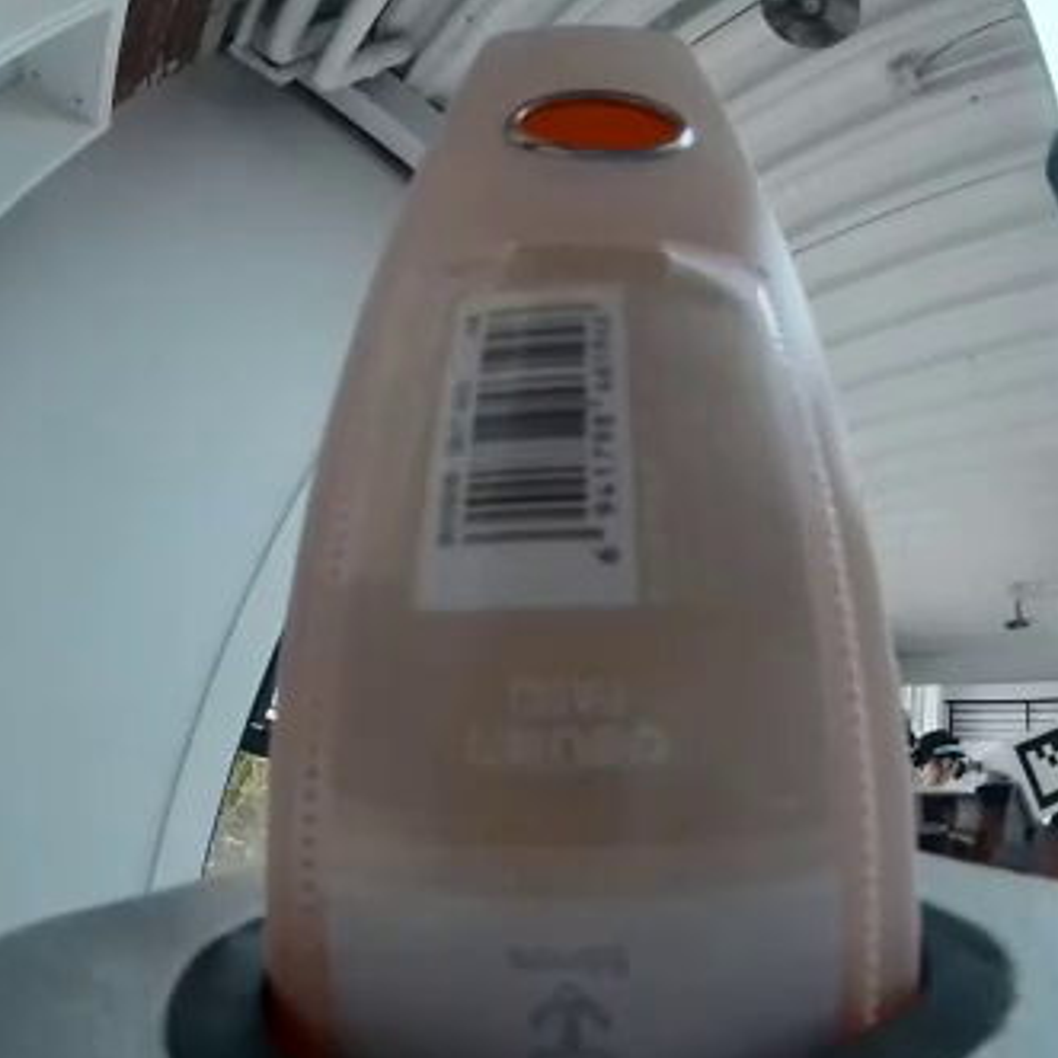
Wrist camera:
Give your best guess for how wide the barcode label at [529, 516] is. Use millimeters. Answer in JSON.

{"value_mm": 34}

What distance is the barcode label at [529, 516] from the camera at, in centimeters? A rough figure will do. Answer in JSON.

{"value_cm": 8}

